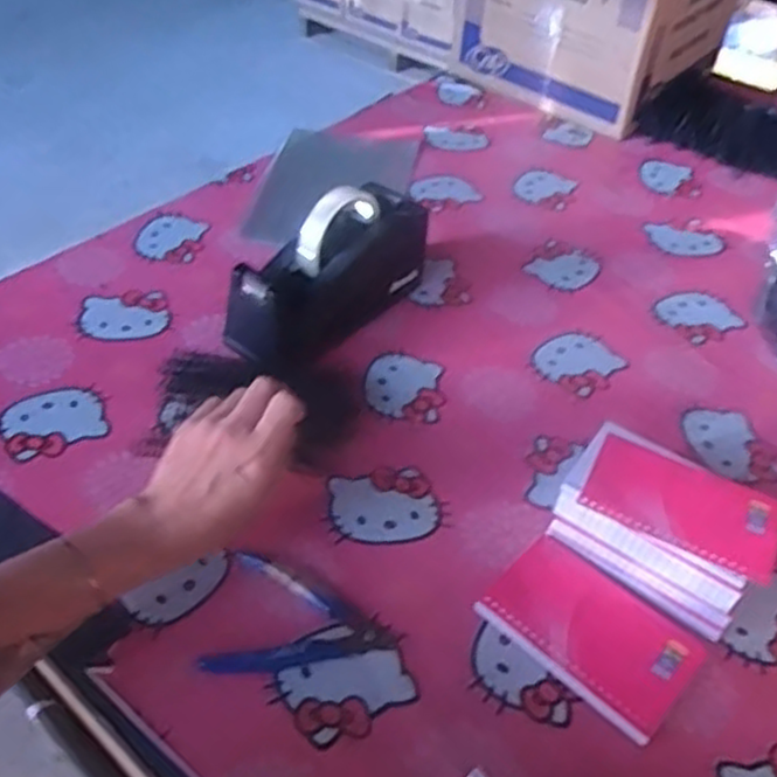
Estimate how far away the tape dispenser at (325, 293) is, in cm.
75.6
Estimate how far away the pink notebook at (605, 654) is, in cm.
55.9
